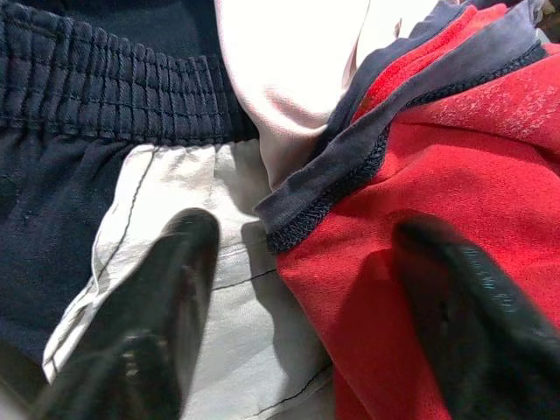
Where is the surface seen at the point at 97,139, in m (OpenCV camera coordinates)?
(-0.054, -0.021, 0.105)

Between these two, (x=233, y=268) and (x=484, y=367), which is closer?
(x=484, y=367)

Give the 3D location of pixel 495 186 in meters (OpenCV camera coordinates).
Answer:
(0.060, -0.006, 0.100)

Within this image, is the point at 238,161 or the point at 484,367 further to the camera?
the point at 238,161

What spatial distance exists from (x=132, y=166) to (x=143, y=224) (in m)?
0.018

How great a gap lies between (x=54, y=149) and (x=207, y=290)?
0.061m

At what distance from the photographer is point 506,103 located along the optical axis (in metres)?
0.100

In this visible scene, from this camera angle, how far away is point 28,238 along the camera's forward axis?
99 millimetres

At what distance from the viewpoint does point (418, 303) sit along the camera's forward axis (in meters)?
0.086

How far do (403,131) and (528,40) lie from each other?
0.048m

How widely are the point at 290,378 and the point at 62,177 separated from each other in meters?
0.095

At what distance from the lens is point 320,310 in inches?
4.09

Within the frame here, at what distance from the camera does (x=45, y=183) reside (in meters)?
0.101

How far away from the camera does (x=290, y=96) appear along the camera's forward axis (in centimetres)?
11.0

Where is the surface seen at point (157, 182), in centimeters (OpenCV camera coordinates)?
(-3.8, -0.8, 10.9)

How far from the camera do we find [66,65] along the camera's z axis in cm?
9.8

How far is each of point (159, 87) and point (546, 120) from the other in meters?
0.113

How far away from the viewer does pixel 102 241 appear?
0.097 metres

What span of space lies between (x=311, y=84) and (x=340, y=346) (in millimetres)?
80

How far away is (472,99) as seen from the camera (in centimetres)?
10.2
